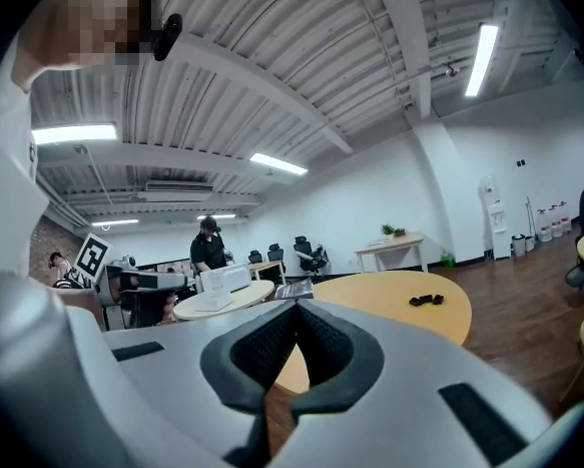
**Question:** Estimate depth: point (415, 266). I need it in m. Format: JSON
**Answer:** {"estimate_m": 2.396}

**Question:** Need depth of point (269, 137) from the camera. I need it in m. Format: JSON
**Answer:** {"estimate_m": 2.419}

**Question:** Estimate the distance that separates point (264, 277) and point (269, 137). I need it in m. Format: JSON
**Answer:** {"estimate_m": 3.420}

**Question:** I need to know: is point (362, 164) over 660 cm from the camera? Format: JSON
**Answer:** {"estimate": false}

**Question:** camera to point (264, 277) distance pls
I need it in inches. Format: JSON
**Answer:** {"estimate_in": 163.1}

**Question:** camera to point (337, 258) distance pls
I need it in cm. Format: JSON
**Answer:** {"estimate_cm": 355.1}

